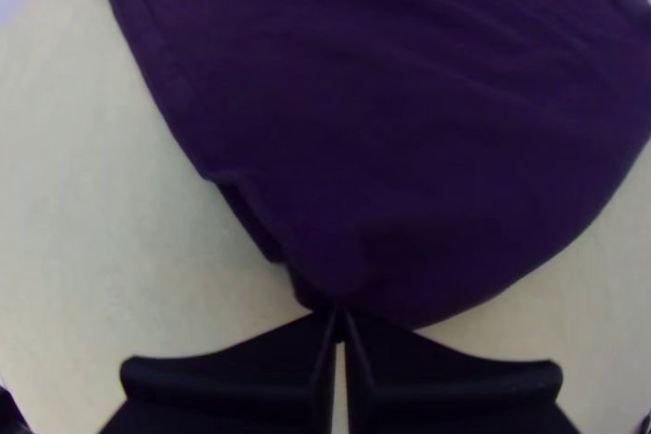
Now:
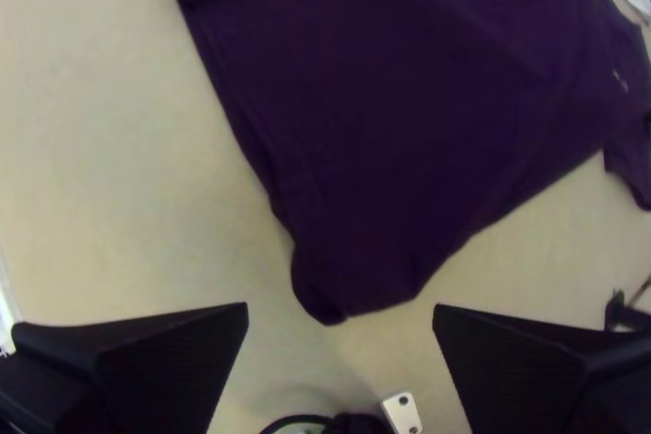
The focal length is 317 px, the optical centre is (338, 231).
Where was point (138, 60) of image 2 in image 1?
[128, 197]
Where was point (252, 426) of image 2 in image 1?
out of view
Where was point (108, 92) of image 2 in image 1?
[102, 250]
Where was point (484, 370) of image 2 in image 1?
on the gripper
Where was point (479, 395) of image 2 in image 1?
on the gripper
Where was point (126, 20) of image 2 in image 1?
[95, 142]
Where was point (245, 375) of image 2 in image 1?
out of view
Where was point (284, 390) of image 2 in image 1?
out of view
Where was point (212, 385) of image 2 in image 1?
on the gripper
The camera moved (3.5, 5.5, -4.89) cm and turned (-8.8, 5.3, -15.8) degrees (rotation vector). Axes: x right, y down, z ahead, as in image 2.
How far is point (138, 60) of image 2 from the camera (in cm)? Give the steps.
Same point in image 1: (128, 197)
Lens distortion: too large to triangulate
Depth ≈ 16.8 cm
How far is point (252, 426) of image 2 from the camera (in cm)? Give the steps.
Same point in image 1: out of view, so can't triangulate
Depth ≈ 20.7 cm
